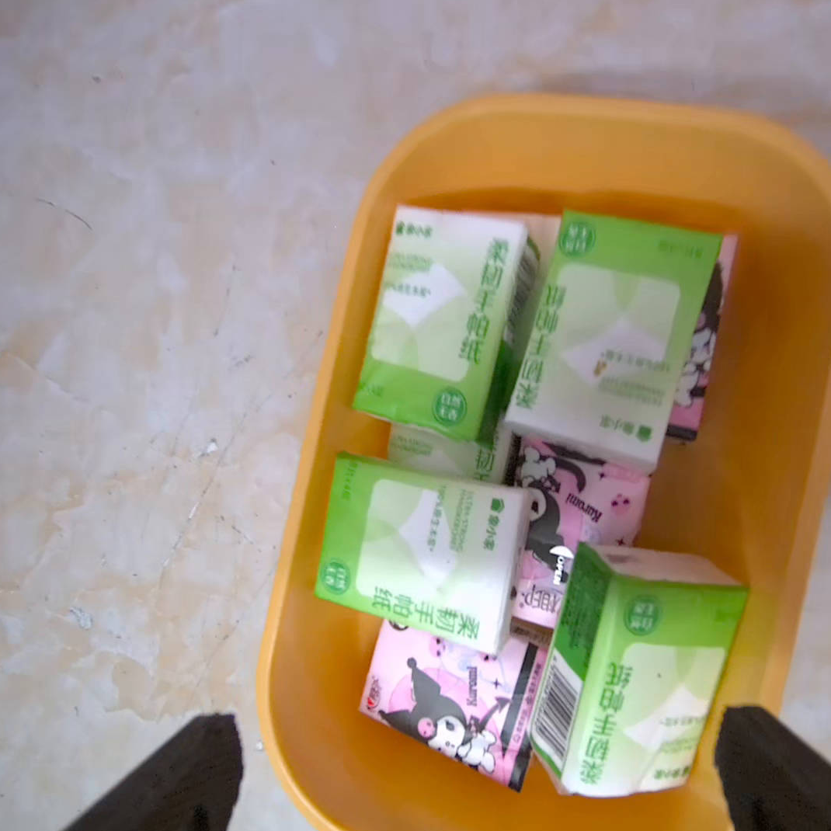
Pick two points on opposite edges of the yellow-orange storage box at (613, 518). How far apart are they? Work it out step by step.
True size ≈ 16.7 cm
Edge pixels: (302, 449), (812, 562)
Size in pixels = √((812 − 302)² + (562 − 449)²) = 522 px
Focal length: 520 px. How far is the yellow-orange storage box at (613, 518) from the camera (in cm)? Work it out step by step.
Depth = focal length × true size ÷ size in pixels = 520 × 16.7 ÷ 522 = 16.6 cm
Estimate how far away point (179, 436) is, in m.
0.281
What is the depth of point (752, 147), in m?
0.162
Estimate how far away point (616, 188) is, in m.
0.200
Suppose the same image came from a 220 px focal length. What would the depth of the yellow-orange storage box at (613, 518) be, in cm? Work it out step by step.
Depth = focal length × true size ÷ size in pixels = 220 × 16.7 ÷ 522 = 7.0 cm
